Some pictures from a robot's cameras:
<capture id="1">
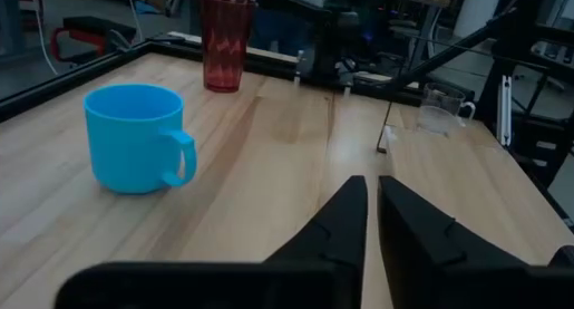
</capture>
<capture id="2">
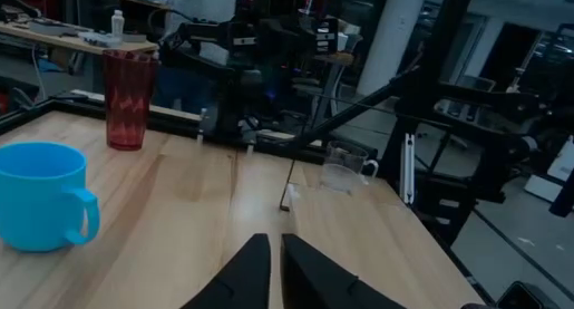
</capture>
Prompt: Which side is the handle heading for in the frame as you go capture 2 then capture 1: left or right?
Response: right

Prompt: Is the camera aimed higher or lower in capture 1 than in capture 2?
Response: lower

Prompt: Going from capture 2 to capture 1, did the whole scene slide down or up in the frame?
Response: up

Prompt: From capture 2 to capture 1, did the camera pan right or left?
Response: left

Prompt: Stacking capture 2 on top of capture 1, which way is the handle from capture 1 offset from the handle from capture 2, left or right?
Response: right

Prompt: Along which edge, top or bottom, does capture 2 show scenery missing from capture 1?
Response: top

